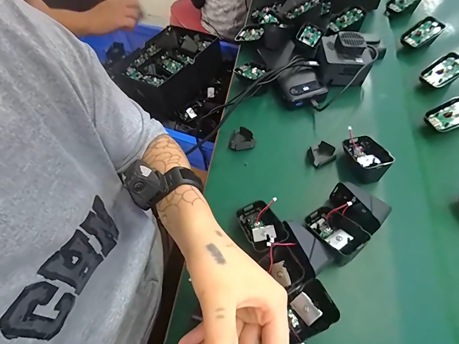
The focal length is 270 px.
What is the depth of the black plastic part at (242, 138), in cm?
42.4
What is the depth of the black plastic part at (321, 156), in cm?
40.2
